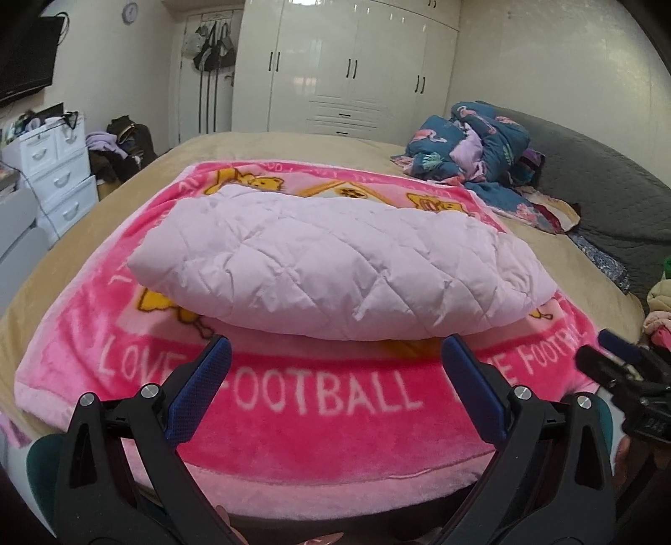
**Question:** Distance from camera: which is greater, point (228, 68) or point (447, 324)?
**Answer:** Looks like point (228, 68).

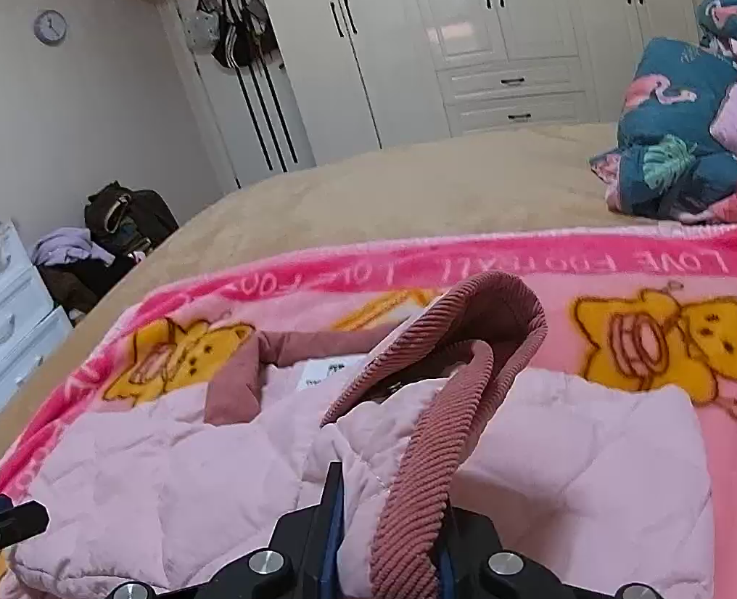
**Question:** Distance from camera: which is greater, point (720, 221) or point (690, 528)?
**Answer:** Looks like point (720, 221).

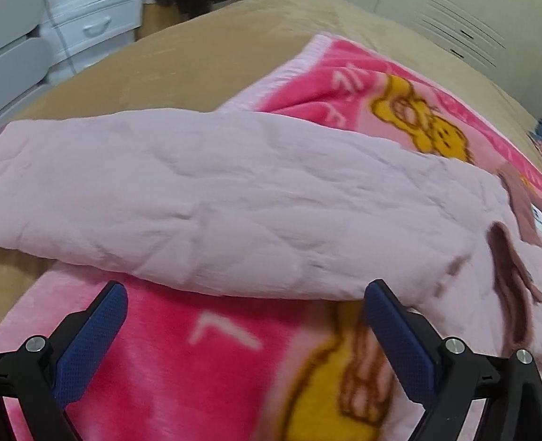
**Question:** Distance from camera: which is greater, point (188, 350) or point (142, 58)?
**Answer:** Looks like point (142, 58).

